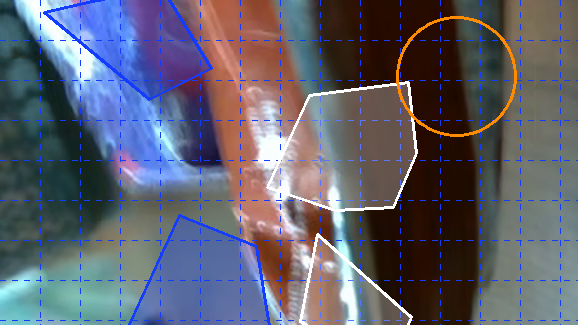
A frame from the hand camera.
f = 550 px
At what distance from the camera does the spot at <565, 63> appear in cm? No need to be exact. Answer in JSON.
{"estimate_cm": 10}
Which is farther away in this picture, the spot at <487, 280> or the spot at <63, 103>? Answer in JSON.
{"estimate": "spot at <63, 103>"}
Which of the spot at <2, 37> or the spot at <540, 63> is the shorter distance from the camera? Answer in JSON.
{"estimate": "spot at <540, 63>"}
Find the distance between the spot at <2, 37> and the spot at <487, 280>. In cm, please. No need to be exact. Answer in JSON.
{"estimate_cm": 49}
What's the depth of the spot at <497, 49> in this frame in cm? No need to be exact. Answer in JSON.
{"estimate_cm": 11}
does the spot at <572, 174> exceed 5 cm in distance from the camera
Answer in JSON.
{"estimate": true}
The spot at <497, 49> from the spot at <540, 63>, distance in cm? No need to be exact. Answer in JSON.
{"estimate_cm": 1}
